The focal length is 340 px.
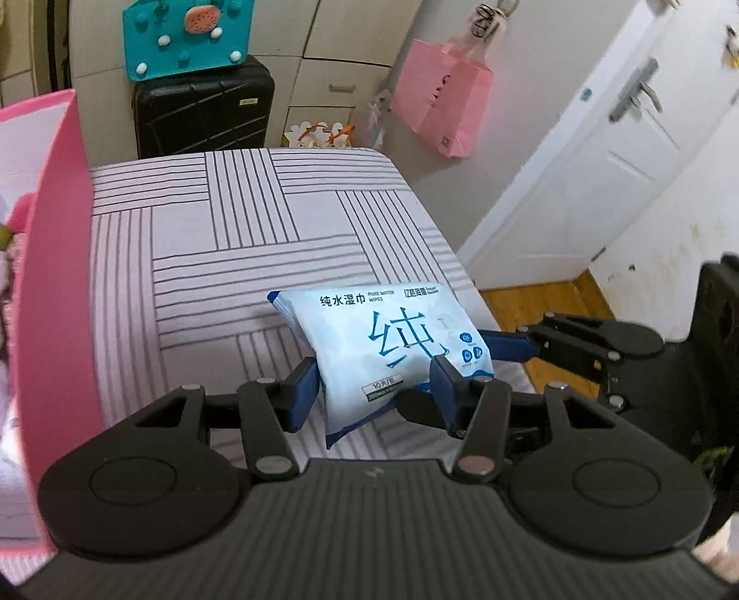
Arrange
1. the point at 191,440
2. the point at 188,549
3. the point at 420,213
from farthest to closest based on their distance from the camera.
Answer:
1. the point at 420,213
2. the point at 191,440
3. the point at 188,549

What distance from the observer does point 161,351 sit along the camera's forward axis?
0.20 metres

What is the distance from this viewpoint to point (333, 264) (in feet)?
0.95

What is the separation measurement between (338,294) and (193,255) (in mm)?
140

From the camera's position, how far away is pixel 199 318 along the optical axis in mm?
220

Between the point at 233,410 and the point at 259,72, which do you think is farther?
the point at 259,72

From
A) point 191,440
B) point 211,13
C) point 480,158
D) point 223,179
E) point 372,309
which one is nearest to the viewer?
point 191,440

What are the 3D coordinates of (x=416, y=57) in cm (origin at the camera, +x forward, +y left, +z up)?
(83.0, -12.7, 65.7)

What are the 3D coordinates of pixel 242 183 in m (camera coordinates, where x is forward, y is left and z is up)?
(0.306, 0.125, 0.098)

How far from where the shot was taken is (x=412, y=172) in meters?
1.08

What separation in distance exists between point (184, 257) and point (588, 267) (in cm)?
177.9

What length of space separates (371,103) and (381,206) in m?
0.94

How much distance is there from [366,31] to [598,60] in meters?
0.71

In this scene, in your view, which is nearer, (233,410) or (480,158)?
(233,410)

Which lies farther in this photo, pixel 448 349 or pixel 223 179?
pixel 223 179

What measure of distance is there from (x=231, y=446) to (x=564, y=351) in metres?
0.20

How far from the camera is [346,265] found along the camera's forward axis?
0.962 ft

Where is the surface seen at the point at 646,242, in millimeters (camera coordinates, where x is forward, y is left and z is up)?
(1208, -1261, 200)

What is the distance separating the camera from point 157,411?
0.245ft

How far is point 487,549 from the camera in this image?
37 mm

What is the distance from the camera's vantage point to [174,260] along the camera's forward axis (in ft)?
0.78

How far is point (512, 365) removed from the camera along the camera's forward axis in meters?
0.29

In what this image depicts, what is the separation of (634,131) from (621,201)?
399 mm
